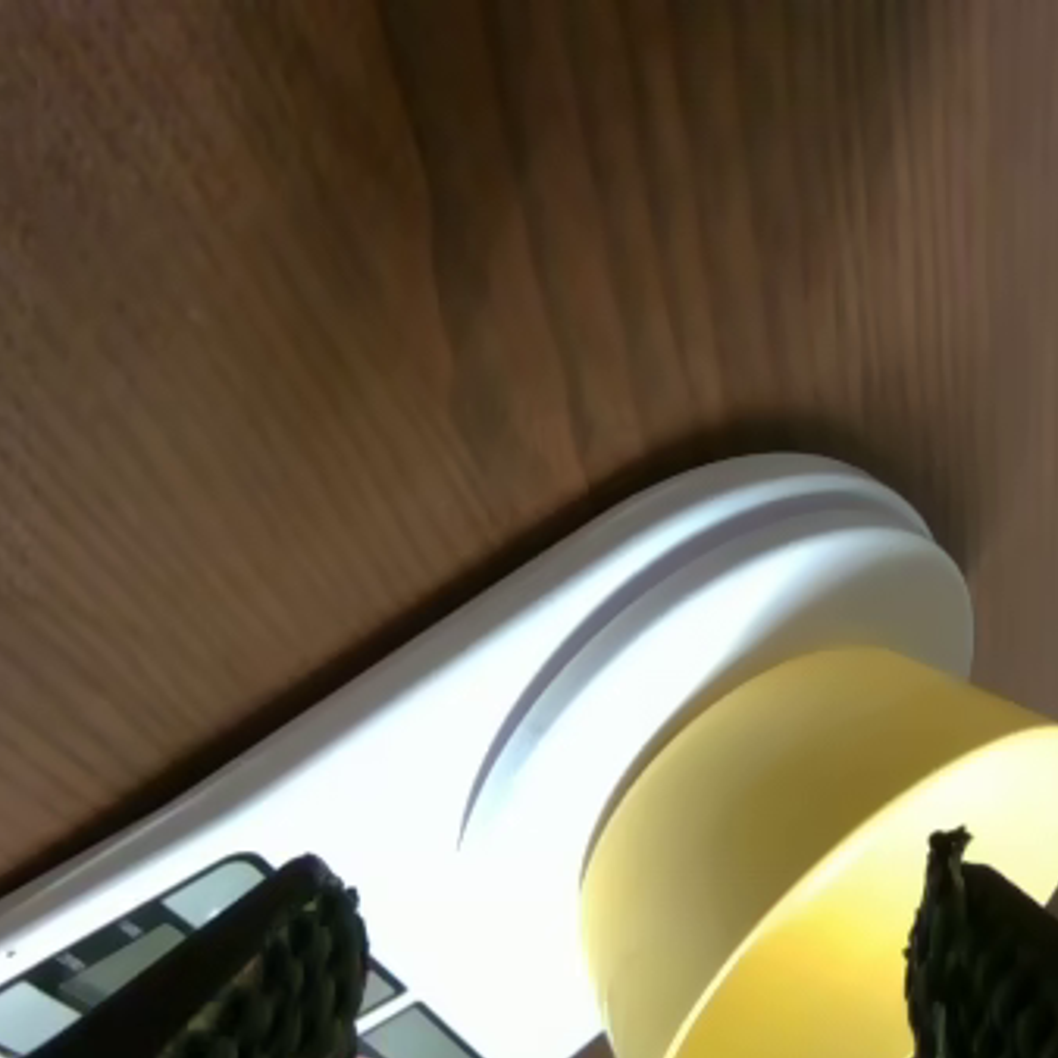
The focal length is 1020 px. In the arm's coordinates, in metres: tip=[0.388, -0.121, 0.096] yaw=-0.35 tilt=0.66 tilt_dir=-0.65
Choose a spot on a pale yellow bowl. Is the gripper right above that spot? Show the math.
Pale yellow bowl: at (752, 878)
Going straight down, the gripper lands at: (256, 455)
Error right in the image ≈ 0.042 m
Error up in the image ≈ -0.058 m
Image right, in the arm's axes = (cos(yaw), sin(yaw)) = (cos(-0.35), sin(-0.35)) = (0.939, -0.343)
Image up, in the arm's axes = (-sin(yaw), cos(yaw)) = (0.343, 0.939)
Move = error right · image right + error up · image up = 0.042 · (0.939, -0.343) + (-0.058) · (0.343, 0.939) = (0.020, -0.069) m
Target = tip + move = (0.388, -0.121) + (0.020, -0.069) = (0.408, -0.190) m
Distance to move = √(0.020² + (-0.069)²) = 0.072 m
Lined up (within 0.02 m)? 0.072 ≥ 0.02, so no
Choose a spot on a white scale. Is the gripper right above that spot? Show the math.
White scale: at (439, 780)
Going straight down, the gripper lands at: (256, 455)
Error right in the image ≈ 0.012 m
Error up in the image ≈ -0.062 m
Image right, in the arm's axes = (cos(yaw), sin(yaw)) = (cos(-0.35), sin(-0.35)) = (0.939, -0.343)
Image up, in the arm's axes = (-sin(yaw), cos(yaw)) = (0.343, 0.939)
Move = error right · image right + error up · image up = 0.012 · (0.939, -0.343) + (-0.062) · (0.343, 0.939) = (-0.010, -0.062) m
Target = tip + move = (0.388, -0.121) + (-0.010, -0.062) = (0.378, -0.183) m
Distance to move = √((-0.010)² + (-0.062)²) = 0.063 m
Lined up (within 0.02 m)? 0.063 ≥ 0.02, so no
